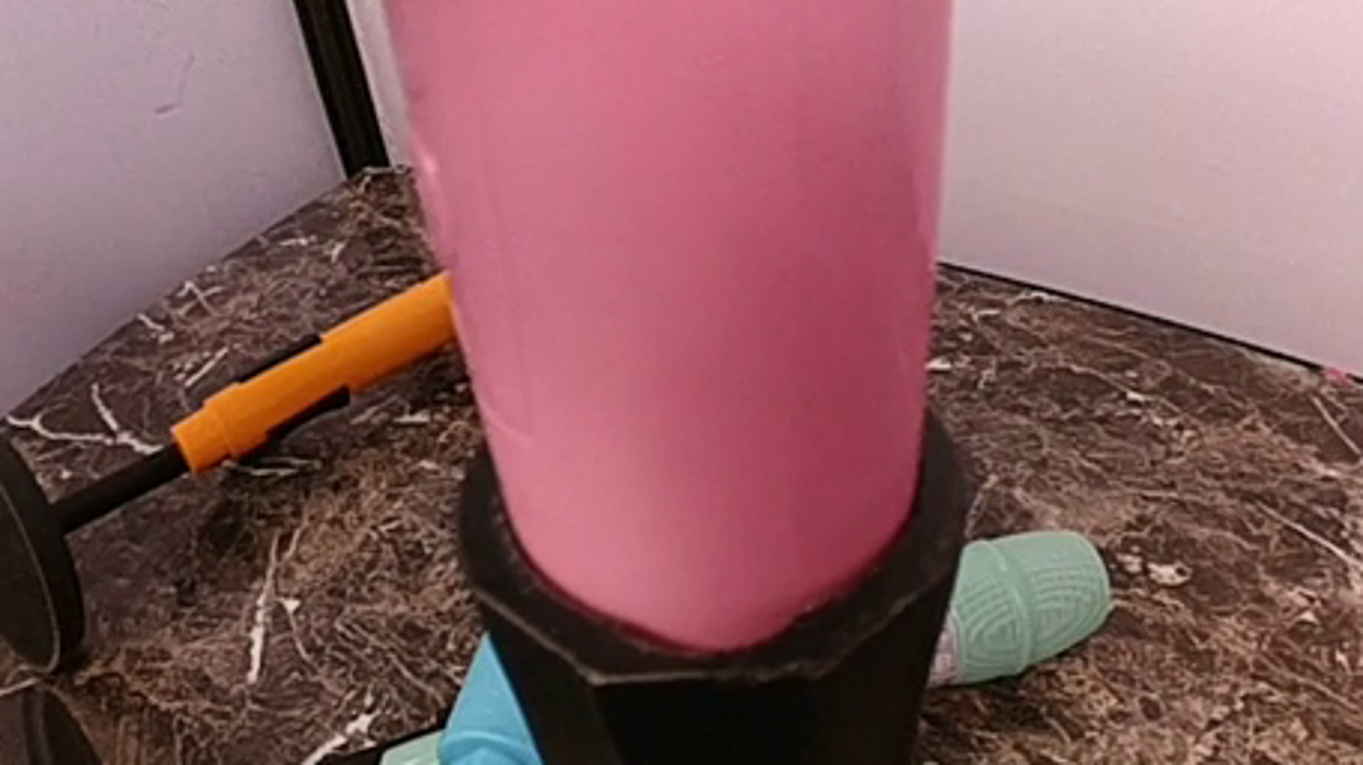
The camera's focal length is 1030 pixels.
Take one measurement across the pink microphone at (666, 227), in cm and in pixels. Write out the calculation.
Actual size ≈ 2.9 cm
Opposite edges: (431, 227), (934, 227)
Size in the image = 934 - 431 = 503 px
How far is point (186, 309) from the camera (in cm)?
61.4
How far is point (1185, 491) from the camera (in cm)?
39.1
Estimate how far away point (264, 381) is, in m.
0.434
